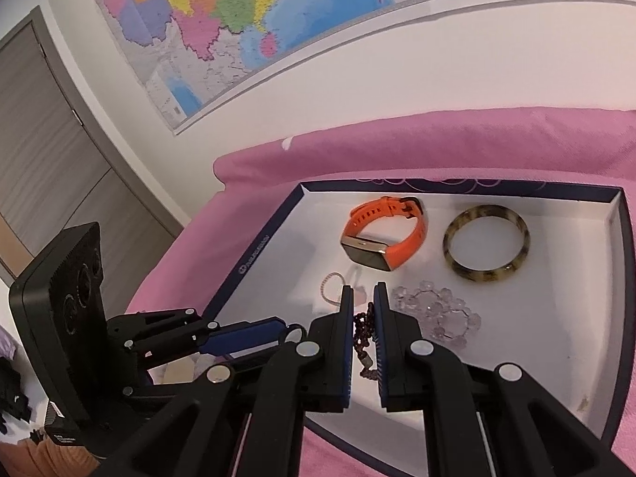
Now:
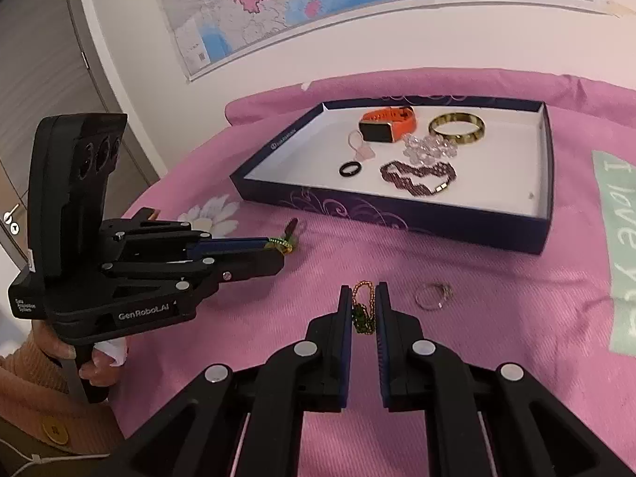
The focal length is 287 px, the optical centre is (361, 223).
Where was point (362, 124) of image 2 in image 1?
[346, 244]
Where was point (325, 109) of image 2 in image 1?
[306, 192]
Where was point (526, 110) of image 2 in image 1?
[593, 200]
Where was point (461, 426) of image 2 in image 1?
on the gripper
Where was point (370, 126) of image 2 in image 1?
[356, 250]
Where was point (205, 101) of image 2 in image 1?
[195, 155]
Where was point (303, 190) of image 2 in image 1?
hidden
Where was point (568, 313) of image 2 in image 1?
out of view
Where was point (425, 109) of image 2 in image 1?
[439, 198]
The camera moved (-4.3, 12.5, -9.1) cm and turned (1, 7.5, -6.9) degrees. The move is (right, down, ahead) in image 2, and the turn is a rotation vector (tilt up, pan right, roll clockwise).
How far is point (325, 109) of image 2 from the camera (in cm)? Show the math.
Match in image 1: (306, 192)
Lens distortion: too large to triangulate
Depth ≈ 38.8 cm
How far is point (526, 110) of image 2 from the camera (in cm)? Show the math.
Match in image 1: (593, 200)
Lens distortion: too large to triangulate
Depth ≈ 25.3 cm
